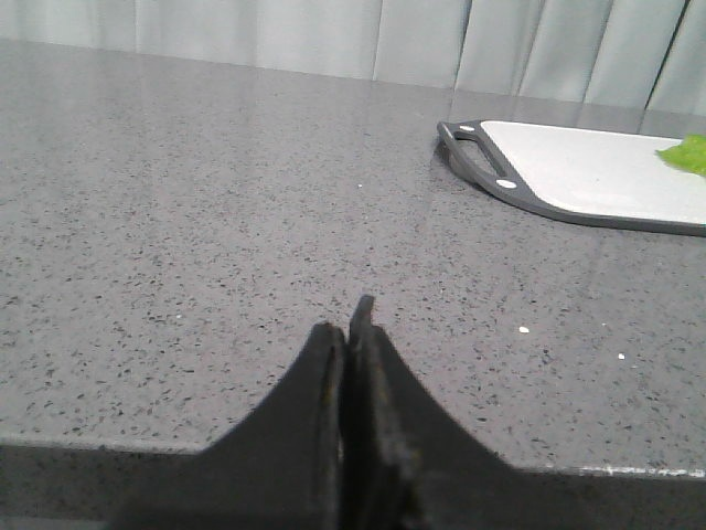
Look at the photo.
The distance between the lens and the point at (677, 415) is 22 cm.
Depth-wise, the point at (496, 89) exceeds the point at (120, 354) by 55 cm.
The camera is separated from the point at (444, 414) by 8 cm.
The camera depth at the point at (76, 413) is 19 cm.
The distance from the camera to the point at (548, 389) comes out to 22 cm.
The range from the camera to the point at (595, 82) is 76 cm.
